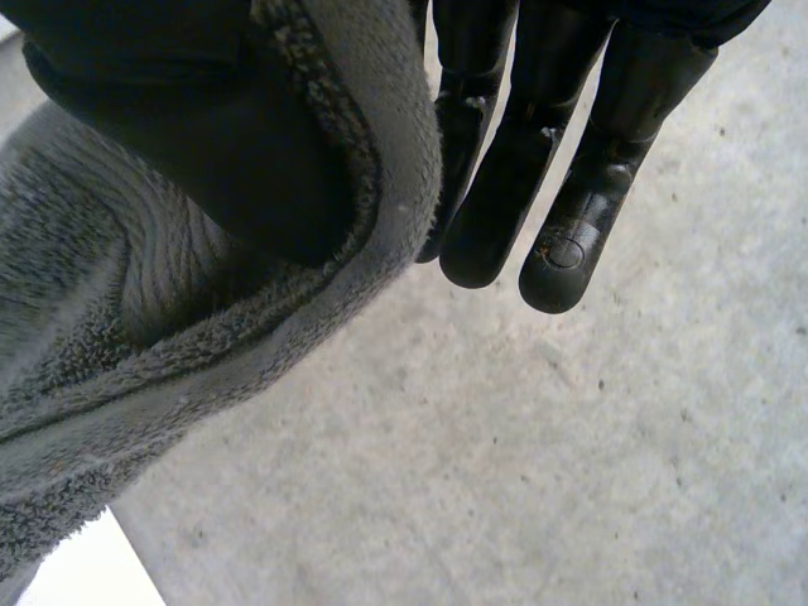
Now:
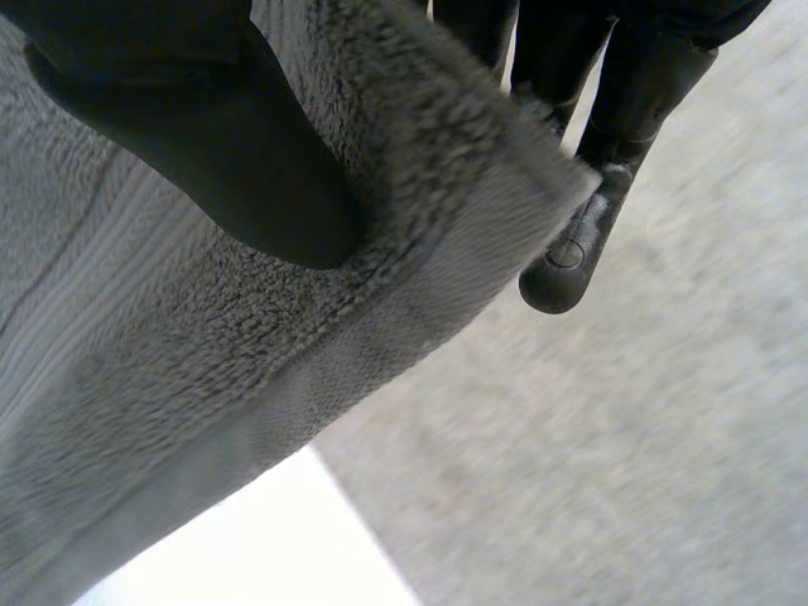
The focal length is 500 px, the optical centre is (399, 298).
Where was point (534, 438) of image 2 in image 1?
[431, 574]
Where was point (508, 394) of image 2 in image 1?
[401, 520]
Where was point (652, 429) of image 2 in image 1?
[560, 560]
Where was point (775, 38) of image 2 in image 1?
[660, 151]
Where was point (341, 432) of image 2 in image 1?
[199, 570]
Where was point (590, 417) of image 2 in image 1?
[493, 546]
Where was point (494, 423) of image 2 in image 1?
[385, 556]
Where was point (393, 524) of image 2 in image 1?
out of view
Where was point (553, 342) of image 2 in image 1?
[452, 458]
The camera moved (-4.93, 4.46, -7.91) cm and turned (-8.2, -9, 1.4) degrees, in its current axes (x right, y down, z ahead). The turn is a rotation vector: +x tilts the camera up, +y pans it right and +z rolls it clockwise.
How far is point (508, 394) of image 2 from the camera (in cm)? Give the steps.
Same point in image 1: (401, 520)
Lens distortion: small
Corrected for the turn = (401, 520) rotated by (8.2, 9, -1.4) degrees = (483, 440)
Shift in y = 440 - 394 = 46 px
Pixels from centre = 440 - 298 = 142 px
Depth = (focal length · move down - pixels from centre · move ahead) / shift = (500 · 4.46 - 142 · (-7.91)) / 46 = (2230 - (-1123.22)) / 46 = 3353.22 / 46 = 72.9 cm
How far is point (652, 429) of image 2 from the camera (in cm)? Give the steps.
Same point in image 1: (560, 560)
Lens distortion: small
Corrected for the turn = (560, 560) rotated by (8.2, 9, -1.4) degrees = (644, 483)
Shift in y = 483 - 429 = 54 px
Pixels from centre = 483 - 298 = 185 px
Depth = (focal length · move down - pixels from centre · move ahead) / shift = (500 · 4.46 - 185 · (-7.91)) / 54 = (2230 - (-1463.35)) / 54 = 3693.35 / 54 = 68.4 cm
